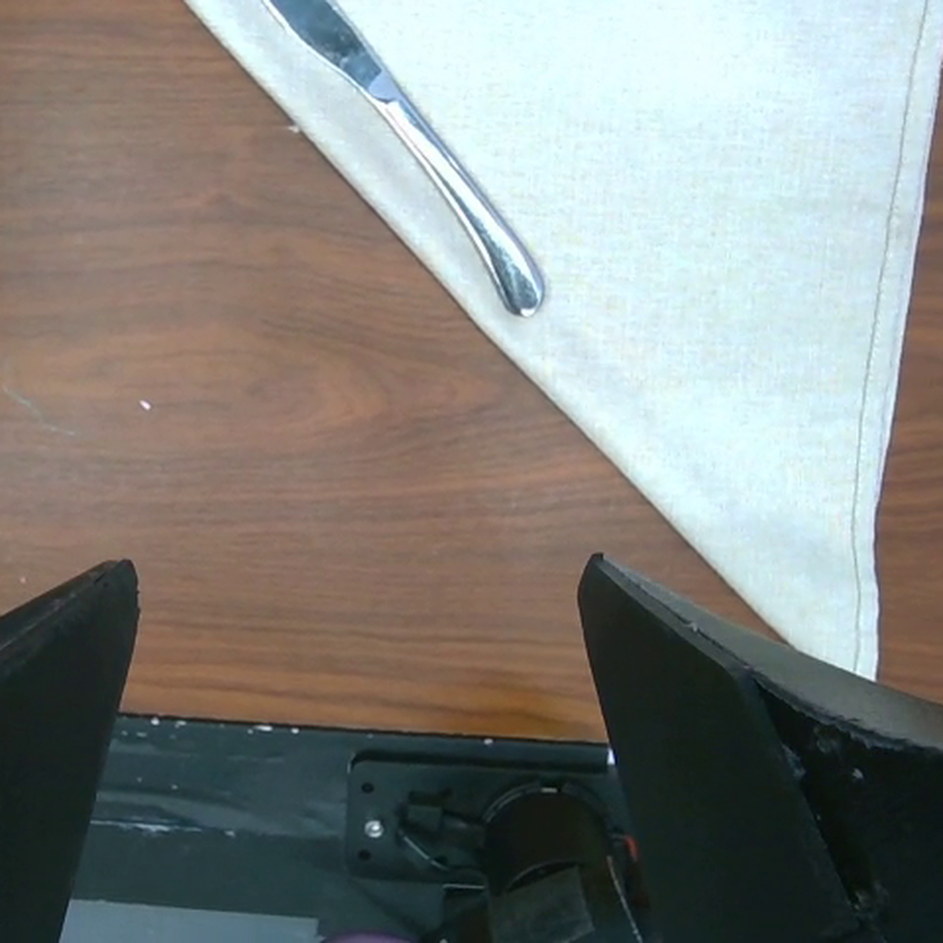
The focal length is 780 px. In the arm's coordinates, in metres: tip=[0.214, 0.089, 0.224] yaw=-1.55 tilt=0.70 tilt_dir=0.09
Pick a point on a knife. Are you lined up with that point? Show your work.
Knife: at (329, 40)
Going straight down, the gripper lands at: (387, 441)
Offset right in the image ~ -0.024 m
Offset up in the image ~ 0.170 m
Image right, in the arm's axes = (cos(yaw), sin(yaw)) = (cos(-1.55), sin(-1.55)) = (0.021, -1.000)
Image up, in the arm's axes = (-sin(yaw), cos(yaw)) = (1.000, 0.021)
Move = offset right * image right + offset up * image up = -0.024 * (0.021, -1.000) + 0.170 * (1.000, 0.021) = (0.169, 0.028) m
Goal = tip + move = (0.214, 0.089) + (0.169, 0.028) = (0.383, 0.117) m
Length of the move = sqrt(0.169**2 + 0.028**2) = 0.171 m
Lined up (within 0.02 m)? 0.171 >= 0.02, so no
